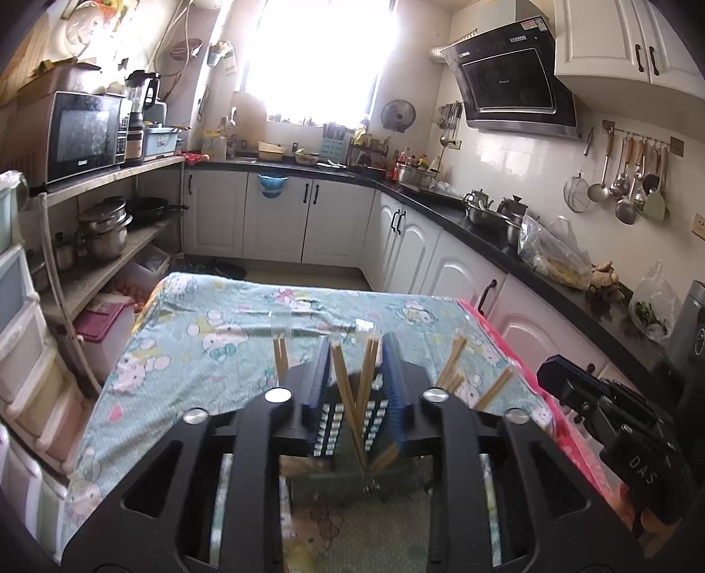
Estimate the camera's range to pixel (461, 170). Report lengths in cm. 169
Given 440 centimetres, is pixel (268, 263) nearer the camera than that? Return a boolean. True
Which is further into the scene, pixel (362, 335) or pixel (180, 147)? pixel (180, 147)
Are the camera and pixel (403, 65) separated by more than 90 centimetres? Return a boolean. True
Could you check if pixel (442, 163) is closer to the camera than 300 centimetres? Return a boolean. True
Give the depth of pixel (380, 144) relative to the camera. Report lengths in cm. 201
